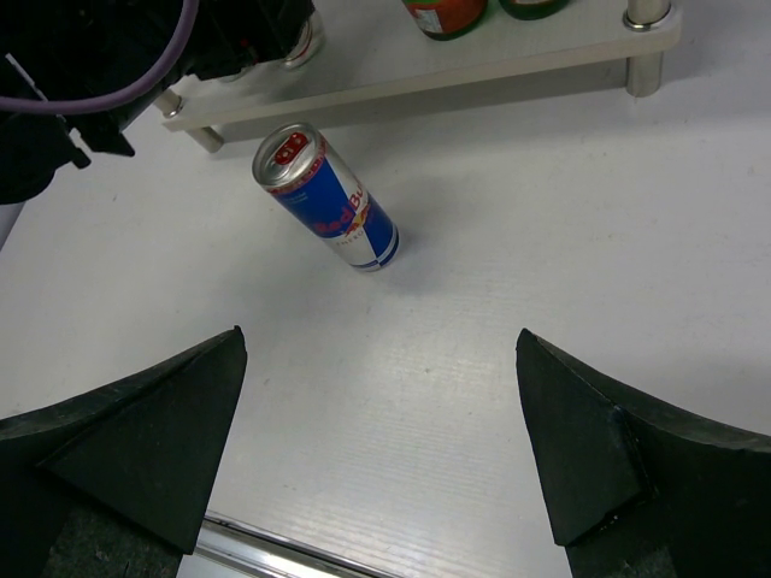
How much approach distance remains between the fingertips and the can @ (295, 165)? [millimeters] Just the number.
168
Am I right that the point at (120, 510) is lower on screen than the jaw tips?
yes
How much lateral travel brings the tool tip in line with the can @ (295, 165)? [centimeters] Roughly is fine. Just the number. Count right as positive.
-6
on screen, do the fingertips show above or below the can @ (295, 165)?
below
